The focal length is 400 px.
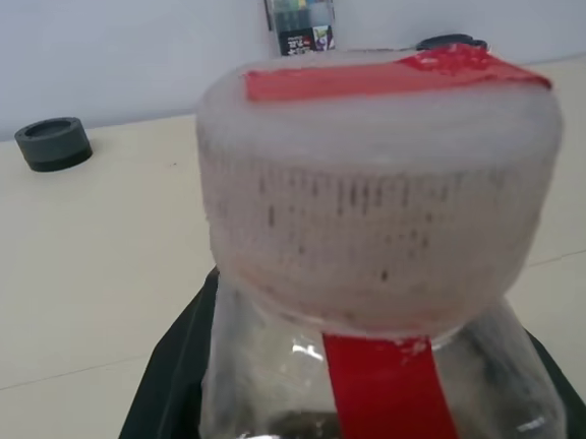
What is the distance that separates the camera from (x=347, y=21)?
1.683 ft

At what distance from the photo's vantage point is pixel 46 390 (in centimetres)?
20.1

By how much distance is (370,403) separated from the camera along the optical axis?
0.072 m

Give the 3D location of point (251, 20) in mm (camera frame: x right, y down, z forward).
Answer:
(-50, -244, 492)

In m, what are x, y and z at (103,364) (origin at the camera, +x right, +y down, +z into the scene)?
(-0.100, 0.077, 0.211)

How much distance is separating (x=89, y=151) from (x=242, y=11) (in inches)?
9.61

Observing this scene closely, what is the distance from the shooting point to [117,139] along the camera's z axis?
1.552 feet

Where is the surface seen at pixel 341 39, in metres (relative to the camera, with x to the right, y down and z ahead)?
(0.063, -0.234, 0.519)

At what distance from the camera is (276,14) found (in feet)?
1.478

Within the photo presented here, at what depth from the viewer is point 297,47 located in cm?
44.8

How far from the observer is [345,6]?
504 millimetres

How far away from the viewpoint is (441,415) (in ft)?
0.235

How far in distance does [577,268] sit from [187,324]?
0.247 m

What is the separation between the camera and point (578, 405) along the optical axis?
3.03 inches
